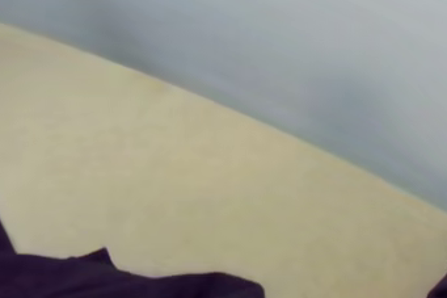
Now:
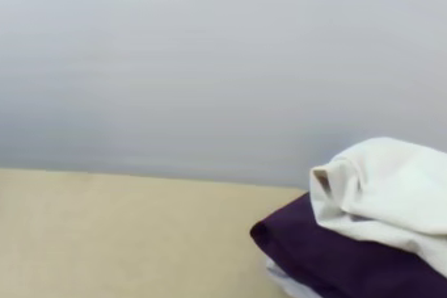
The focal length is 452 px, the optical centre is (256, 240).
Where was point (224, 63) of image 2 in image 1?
[388, 10]
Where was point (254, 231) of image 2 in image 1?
[440, 292]
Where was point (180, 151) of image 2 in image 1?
[281, 93]
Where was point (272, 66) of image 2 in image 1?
[445, 38]
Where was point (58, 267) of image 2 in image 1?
[89, 214]
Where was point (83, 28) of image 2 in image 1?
out of view
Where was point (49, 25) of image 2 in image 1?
out of view
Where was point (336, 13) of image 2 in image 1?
out of view
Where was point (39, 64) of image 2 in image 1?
out of view
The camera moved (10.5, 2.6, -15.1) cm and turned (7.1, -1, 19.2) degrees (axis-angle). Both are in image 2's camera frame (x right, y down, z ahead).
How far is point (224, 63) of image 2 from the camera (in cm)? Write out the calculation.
In image 1: (388, 10)
Lens distortion: too large to triangulate
Depth by eye ≈ 56.5 cm
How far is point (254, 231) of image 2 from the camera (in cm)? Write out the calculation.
In image 1: (440, 292)
Lens distortion: too large to triangulate
Depth by eye ≈ 36.0 cm
